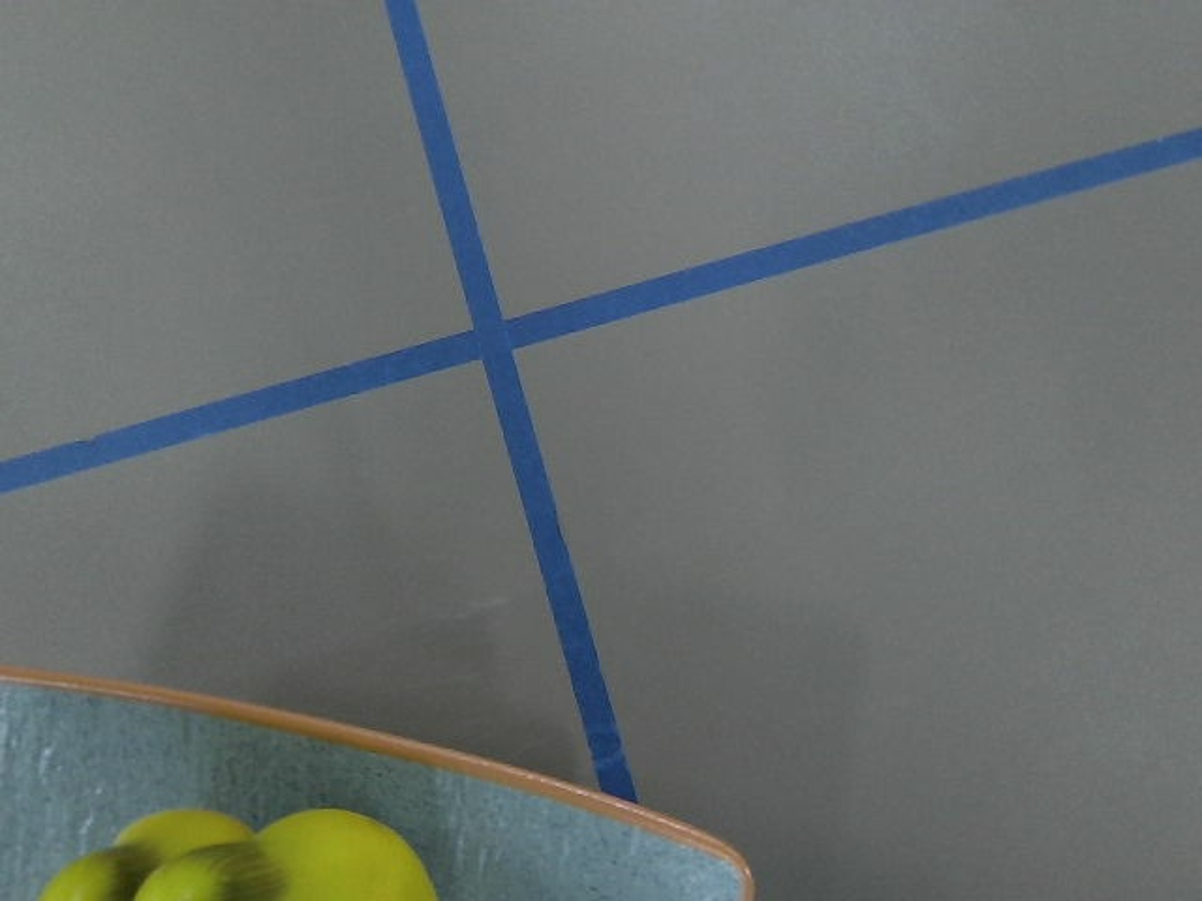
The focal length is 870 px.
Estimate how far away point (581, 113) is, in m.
0.29
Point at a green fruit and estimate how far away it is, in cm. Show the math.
Position in the image: (235, 871)
Opposite edges: (153, 870), (280, 870)
Span in the image = 280 - 153 = 127 px
Actual span ≈ 2.4 cm
Distance from the camera = focal length × actual span / span in the image = 870 × 2.4 / 127 = 16.4 cm
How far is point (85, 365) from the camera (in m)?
0.29
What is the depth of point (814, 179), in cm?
29.2
